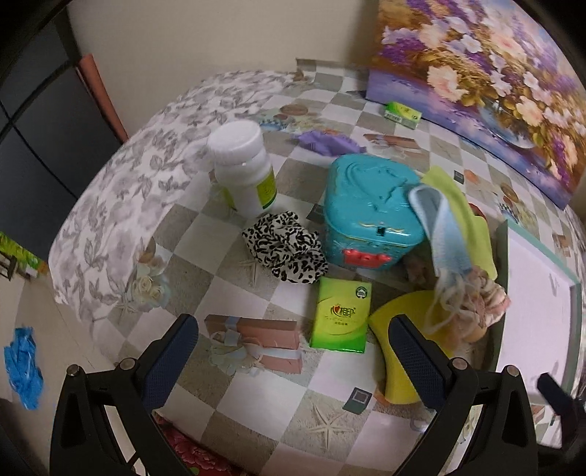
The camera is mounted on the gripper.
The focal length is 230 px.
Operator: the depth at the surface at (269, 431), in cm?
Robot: 16.1 centimetres
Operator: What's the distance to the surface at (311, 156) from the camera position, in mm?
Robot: 298 millimetres
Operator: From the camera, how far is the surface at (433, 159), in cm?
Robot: 28.8 centimetres
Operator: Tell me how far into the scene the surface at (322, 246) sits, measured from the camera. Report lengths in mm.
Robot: 239 millimetres
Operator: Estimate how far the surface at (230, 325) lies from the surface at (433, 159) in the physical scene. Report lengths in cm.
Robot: 37.2 centimetres
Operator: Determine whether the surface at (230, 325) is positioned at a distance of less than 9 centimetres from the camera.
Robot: no
